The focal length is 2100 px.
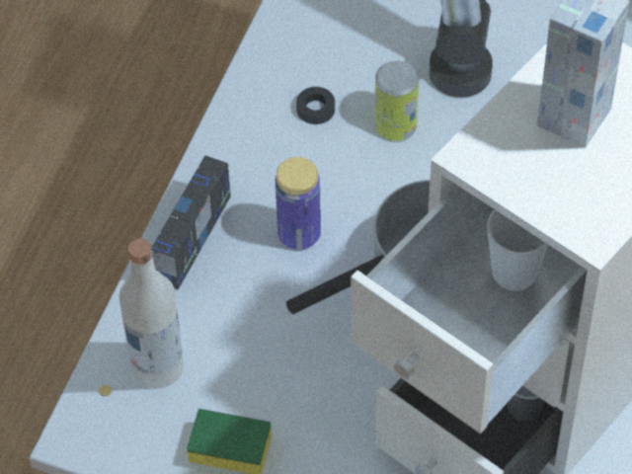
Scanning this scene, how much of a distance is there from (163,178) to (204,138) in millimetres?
836

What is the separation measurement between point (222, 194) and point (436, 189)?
605 millimetres

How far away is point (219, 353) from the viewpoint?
118.74 inches

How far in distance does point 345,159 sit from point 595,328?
725 mm

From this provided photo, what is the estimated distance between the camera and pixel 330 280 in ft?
9.679

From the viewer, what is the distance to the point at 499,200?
2.519 m

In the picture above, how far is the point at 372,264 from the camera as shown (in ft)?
9.776

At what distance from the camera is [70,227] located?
399.8 centimetres

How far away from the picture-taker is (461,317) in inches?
103.24

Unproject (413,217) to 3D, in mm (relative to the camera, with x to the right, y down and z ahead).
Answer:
(145, -29, 3131)

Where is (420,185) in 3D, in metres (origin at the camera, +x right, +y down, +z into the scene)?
(0.152, -0.076, 3.069)

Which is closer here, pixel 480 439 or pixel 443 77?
pixel 480 439

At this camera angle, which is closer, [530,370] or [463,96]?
[530,370]

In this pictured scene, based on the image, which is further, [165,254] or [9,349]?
[9,349]

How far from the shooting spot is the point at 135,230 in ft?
13.096

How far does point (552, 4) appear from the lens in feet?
11.077

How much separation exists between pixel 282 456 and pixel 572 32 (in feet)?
2.680

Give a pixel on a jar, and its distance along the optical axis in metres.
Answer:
[298, 202], 3.010 metres

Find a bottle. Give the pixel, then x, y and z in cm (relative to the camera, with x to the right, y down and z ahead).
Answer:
(150, 321), at (-22.3, 11.4, 283.6)
